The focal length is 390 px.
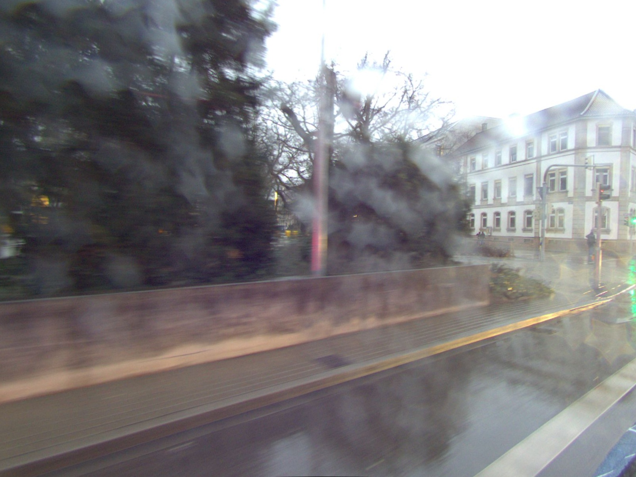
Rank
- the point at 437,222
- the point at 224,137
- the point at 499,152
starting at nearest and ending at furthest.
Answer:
the point at 224,137 → the point at 437,222 → the point at 499,152

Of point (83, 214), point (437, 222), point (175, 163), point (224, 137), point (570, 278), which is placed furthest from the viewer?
point (570, 278)

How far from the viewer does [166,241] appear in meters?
5.70

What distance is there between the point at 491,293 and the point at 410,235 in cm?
206

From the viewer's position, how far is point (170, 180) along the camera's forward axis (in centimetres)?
569

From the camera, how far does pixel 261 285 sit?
7.07 metres

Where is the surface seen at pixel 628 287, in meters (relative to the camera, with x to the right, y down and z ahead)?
(9.61, 1.47, 12.05)

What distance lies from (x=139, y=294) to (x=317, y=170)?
5.44 m

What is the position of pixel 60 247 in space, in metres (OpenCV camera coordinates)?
(-3.43, 0.11, 5.31)

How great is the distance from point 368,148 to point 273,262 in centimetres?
325

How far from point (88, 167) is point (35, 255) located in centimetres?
125

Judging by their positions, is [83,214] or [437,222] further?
[437,222]

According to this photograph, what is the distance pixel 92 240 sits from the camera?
17.7 feet

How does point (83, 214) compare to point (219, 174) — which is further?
point (219, 174)

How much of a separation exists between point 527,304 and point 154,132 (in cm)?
839

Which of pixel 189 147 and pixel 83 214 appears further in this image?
pixel 189 147

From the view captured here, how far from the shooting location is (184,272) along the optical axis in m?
5.84

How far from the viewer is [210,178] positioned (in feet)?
20.0

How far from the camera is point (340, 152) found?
861 centimetres

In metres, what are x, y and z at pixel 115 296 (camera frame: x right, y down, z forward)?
(-2.69, 0.74, 5.29)

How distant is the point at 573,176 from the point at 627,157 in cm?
433

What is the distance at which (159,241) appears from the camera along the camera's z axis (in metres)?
5.73

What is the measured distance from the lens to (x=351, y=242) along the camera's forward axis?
796cm
